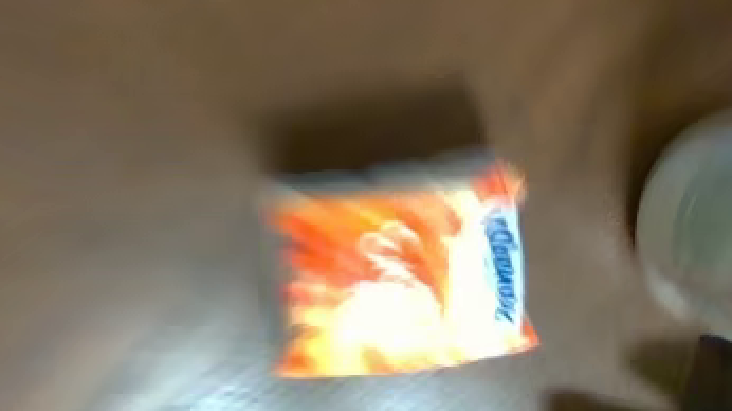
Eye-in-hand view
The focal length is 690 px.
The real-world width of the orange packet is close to 6.3 cm.
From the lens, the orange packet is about 17.7 cm away.
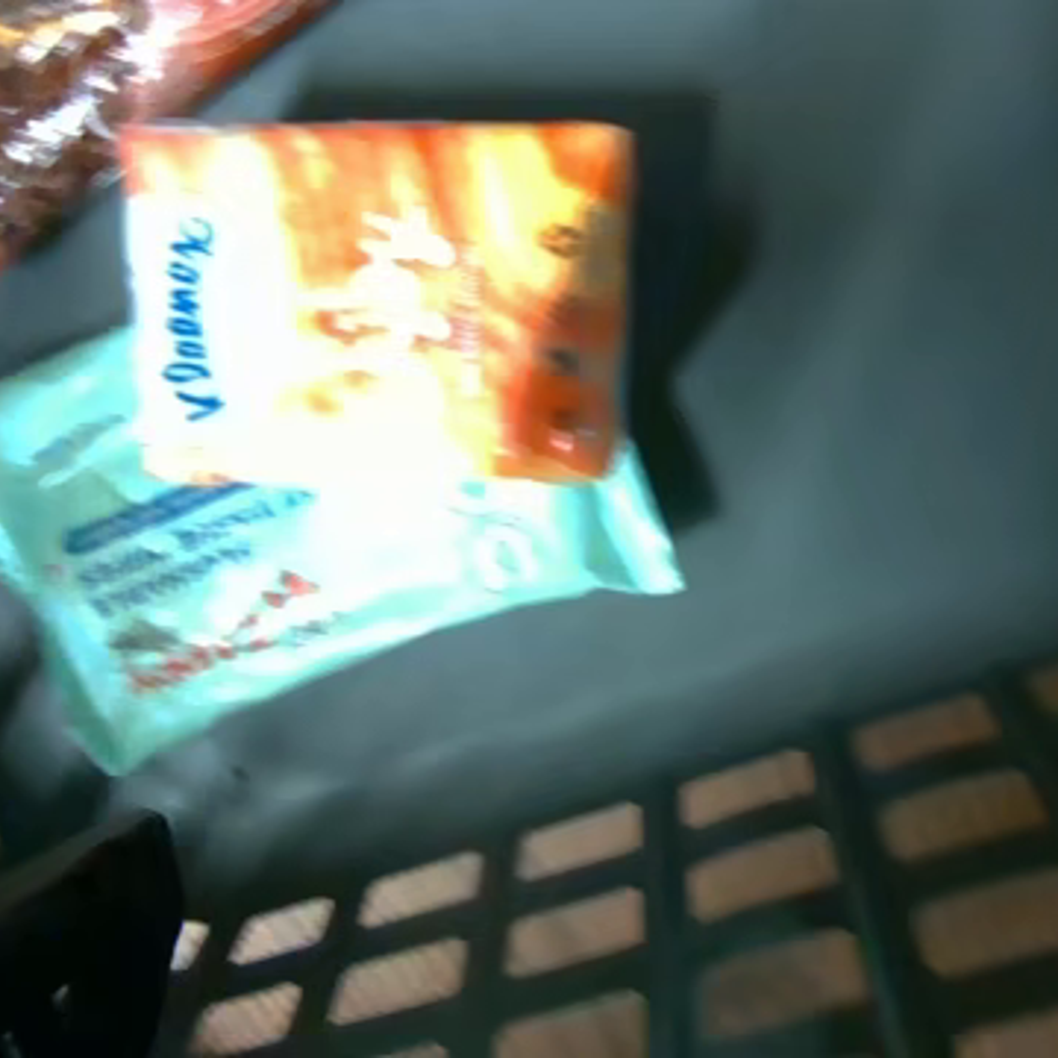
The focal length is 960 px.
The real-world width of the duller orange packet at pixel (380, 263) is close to 5.1 cm.
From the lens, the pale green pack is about 17.8 cm away.
